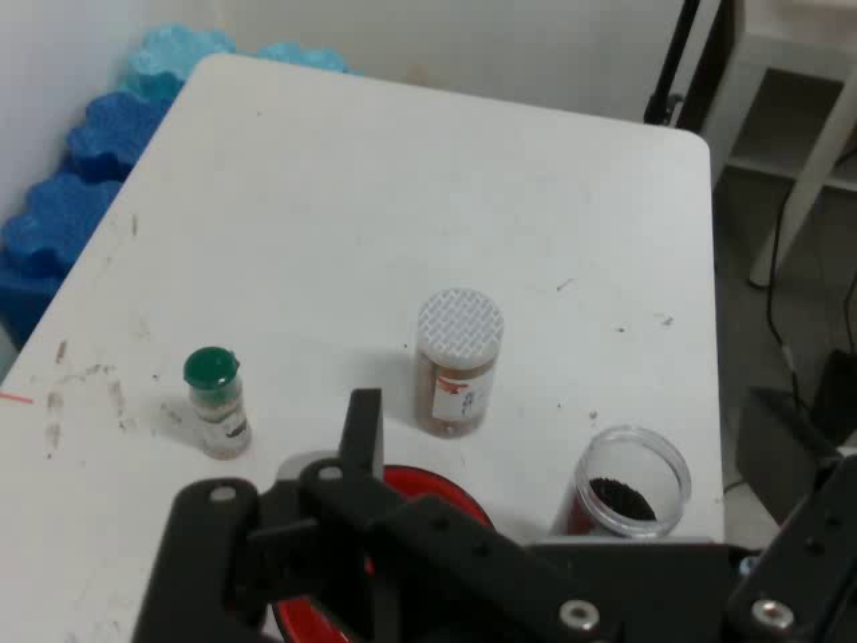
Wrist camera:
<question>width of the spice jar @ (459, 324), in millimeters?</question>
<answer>Something like 59 millimeters.</answer>
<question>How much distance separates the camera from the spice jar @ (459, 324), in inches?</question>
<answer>The depth is 23.3 inches.</answer>
